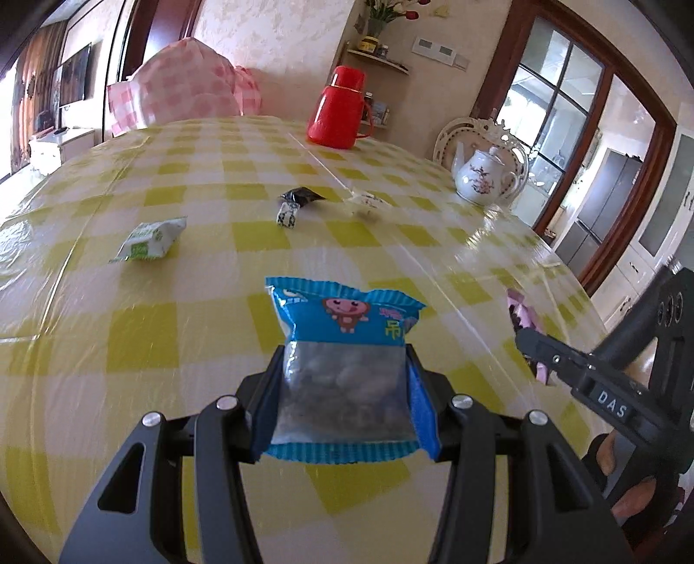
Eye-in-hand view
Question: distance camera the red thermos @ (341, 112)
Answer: ~23.3 in

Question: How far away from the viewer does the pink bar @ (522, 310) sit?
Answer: ~6.6 in

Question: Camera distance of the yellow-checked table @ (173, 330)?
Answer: ~6.2 in

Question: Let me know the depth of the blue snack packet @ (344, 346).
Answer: ~4.0 in

